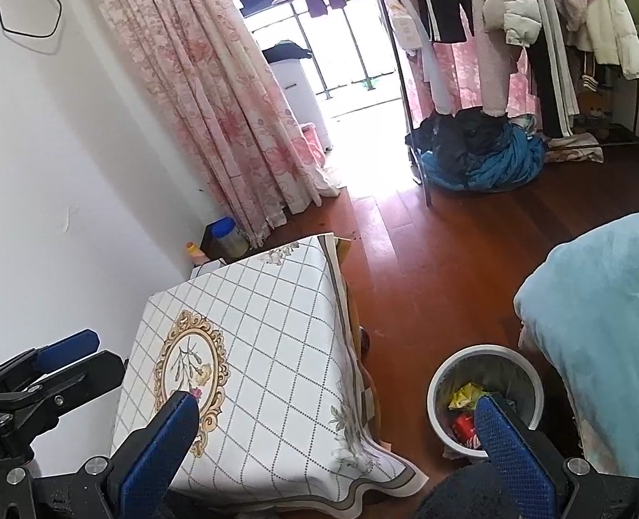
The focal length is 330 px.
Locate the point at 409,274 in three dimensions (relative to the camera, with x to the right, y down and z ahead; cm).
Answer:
(33.0, 5.1, 119.3)

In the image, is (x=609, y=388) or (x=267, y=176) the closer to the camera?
(x=609, y=388)

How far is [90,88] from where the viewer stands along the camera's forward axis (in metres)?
1.062

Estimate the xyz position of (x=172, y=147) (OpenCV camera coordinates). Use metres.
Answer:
(-0.755, -0.593, 1.536)

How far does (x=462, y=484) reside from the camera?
1.084 ft

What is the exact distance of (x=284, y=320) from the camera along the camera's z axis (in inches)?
25.96

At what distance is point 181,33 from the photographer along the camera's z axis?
102.5cm

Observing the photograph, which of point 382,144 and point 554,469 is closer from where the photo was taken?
point 554,469

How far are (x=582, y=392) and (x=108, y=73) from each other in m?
1.967

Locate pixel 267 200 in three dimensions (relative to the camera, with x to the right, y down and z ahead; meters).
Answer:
(-0.260, -0.296, 1.630)

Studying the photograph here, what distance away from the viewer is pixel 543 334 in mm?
410

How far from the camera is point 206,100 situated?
3.899 feet

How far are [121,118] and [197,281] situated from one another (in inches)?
40.95

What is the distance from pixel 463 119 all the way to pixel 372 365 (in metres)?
1.102

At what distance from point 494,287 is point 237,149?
118.2cm

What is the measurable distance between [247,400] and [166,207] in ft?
4.098

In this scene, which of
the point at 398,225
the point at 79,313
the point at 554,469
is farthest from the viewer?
the point at 398,225

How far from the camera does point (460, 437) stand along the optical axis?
25.44 inches

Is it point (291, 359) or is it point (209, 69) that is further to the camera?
point (209, 69)

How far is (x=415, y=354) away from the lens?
0.959 meters

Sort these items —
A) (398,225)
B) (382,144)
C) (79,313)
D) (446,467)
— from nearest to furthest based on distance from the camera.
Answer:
(446,467) < (79,313) < (398,225) < (382,144)

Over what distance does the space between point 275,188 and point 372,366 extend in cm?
102.2

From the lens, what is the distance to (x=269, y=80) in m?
1.306
